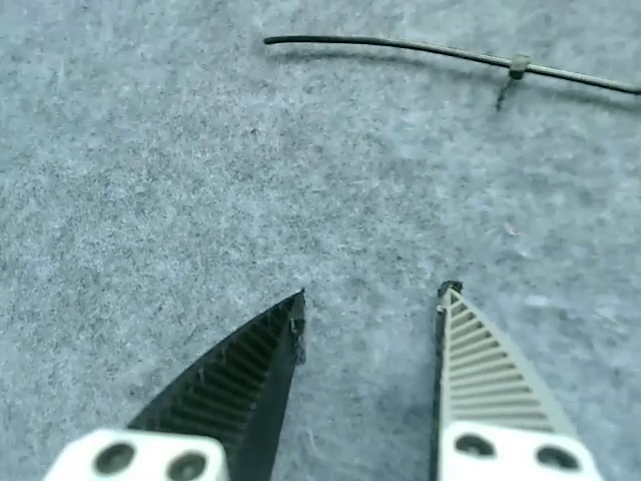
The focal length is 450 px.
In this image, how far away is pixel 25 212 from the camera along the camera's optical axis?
7.29 inches

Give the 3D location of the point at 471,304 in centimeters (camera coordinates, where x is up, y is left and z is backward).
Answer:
(-1.7, -4.0, -12.0)

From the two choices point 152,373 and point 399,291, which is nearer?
point 399,291

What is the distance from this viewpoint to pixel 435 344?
123 millimetres

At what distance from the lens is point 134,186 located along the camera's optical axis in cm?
16.5

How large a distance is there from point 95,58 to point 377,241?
134 mm

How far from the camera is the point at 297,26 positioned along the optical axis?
14.4 centimetres

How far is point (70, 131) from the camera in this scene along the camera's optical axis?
179mm

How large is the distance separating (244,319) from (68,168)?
97 mm

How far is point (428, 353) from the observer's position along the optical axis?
4.85 inches

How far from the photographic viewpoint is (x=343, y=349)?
0.132 m

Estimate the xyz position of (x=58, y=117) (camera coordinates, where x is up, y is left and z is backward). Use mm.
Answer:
(49, 105, -182)

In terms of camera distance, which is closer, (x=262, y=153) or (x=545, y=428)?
(x=545, y=428)

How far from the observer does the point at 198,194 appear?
15.4cm

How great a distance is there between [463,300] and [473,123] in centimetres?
4.8

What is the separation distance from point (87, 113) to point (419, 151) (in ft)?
0.427

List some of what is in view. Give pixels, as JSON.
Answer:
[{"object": "black cable tie", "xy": [451, 52]}]
